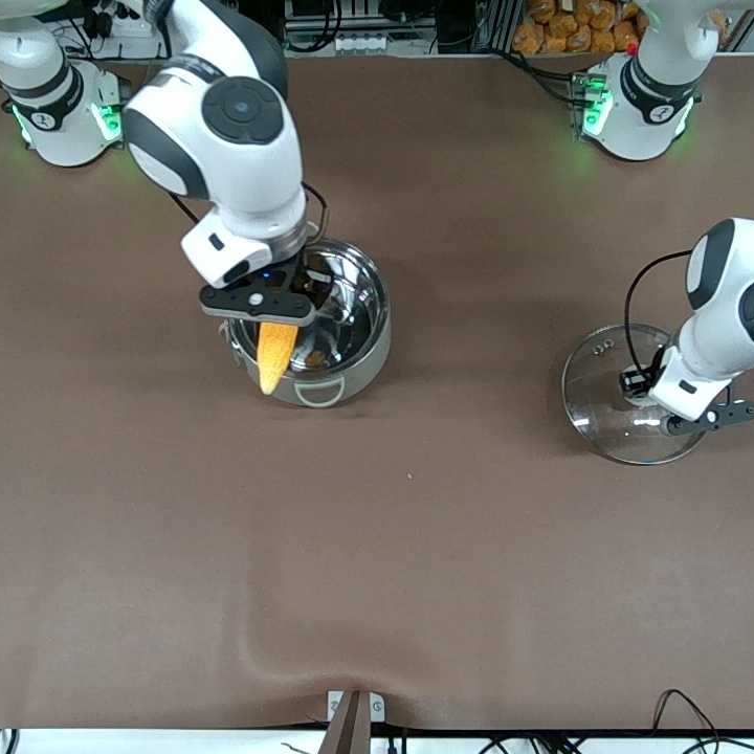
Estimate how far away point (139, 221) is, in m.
1.24
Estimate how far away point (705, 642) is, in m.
0.97
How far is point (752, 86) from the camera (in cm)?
131.2
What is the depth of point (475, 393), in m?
1.11
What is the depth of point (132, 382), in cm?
113.1
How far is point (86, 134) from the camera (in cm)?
124.2
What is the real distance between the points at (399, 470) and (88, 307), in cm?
59.9
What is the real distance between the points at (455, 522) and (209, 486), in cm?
38.0
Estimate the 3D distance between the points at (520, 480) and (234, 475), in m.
0.44
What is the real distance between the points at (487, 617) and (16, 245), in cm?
100.5
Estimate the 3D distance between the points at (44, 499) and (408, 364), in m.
0.61
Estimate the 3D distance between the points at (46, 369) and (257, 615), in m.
0.53
